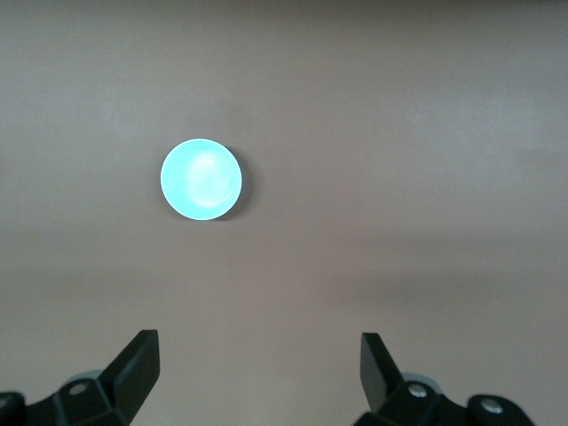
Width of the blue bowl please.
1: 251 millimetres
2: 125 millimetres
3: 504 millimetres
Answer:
2
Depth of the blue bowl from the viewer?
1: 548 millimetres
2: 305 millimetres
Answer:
1
